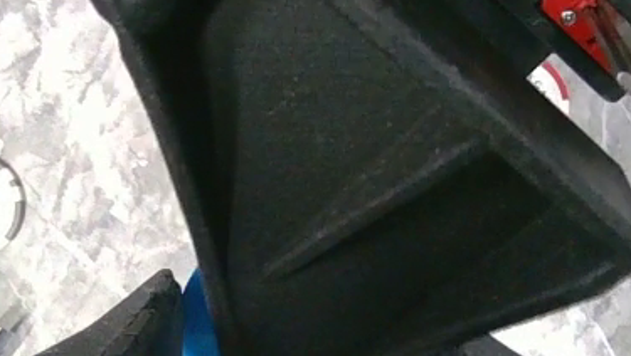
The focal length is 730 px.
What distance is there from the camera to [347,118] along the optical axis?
0.092 metres

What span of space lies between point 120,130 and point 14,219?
2.13 inches

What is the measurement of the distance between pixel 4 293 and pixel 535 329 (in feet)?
0.666

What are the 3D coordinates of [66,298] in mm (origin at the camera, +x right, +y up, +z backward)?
(-96, -47, -281)

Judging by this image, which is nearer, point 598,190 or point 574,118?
point 598,190

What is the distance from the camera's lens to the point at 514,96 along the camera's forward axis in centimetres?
7.9

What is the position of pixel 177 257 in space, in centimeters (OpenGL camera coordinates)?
(-5.2, -3.0, -27.6)

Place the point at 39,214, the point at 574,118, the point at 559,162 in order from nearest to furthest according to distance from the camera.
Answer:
1. the point at 559,162
2. the point at 574,118
3. the point at 39,214

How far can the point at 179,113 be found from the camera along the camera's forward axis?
0.094m

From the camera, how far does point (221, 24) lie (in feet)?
0.300

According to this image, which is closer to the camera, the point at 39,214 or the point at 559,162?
the point at 559,162

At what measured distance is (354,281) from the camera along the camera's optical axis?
10.6cm

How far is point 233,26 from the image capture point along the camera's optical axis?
91 millimetres

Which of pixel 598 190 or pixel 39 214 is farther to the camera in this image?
pixel 39 214

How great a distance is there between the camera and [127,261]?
27.8 centimetres

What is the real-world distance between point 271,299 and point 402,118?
0.039m

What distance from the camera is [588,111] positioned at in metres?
0.256

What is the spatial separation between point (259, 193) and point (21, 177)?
210mm

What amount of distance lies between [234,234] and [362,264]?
0.77 inches

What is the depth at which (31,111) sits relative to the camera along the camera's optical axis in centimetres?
28.4

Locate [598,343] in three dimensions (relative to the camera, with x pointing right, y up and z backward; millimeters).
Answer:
(101, -59, -254)

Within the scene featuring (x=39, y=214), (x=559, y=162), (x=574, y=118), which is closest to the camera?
(x=559, y=162)
